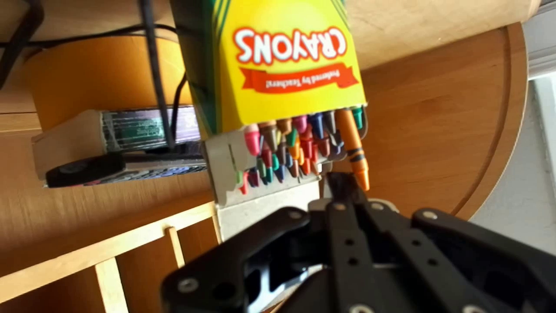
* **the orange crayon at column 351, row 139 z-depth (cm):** 15.8
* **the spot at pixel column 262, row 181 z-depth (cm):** 19.1
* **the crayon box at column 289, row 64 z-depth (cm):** 14.2
